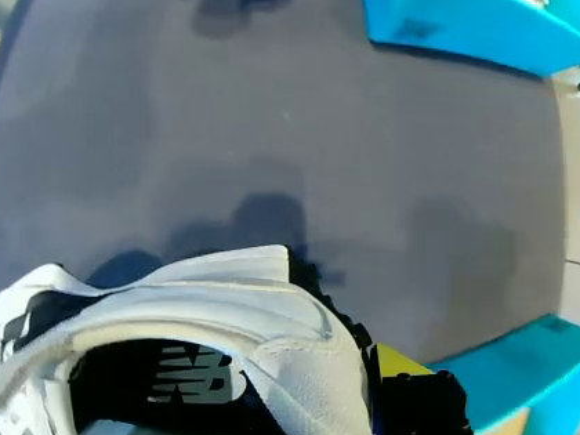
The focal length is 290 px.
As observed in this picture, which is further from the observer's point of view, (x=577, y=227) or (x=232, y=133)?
(x=577, y=227)

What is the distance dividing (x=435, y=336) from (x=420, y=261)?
0.11 meters

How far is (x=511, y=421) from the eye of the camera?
33.5 centimetres

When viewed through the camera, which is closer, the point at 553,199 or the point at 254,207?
the point at 254,207

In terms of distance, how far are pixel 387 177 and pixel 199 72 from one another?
0.753 ft

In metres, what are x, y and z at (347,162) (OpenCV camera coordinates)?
(0.056, -0.056, 0.285)

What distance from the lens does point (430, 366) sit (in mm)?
306

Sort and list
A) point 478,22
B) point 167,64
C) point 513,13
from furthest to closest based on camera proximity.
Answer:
point 167,64
point 478,22
point 513,13

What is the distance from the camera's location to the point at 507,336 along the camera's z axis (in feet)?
1.02

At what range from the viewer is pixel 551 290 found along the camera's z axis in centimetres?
32.0

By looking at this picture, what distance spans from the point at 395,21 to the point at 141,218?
31.9 cm

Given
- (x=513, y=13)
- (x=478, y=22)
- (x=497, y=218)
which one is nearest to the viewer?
(x=513, y=13)

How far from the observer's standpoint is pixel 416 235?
29.6cm

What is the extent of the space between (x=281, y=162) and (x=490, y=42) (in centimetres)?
27.7

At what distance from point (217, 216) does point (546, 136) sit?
46.6 centimetres

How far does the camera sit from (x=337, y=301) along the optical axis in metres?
0.30

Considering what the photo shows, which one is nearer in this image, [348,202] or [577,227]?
[348,202]

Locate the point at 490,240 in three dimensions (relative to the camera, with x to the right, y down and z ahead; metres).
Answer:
(0.252, 0.027, 0.303)

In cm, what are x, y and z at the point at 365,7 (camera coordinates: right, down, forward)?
(7.1, -24.9, 26.9)

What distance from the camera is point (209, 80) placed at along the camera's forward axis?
10.65 inches

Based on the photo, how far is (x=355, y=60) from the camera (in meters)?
0.28

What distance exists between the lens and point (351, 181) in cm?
28.7

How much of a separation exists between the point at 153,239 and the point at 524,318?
1.691ft
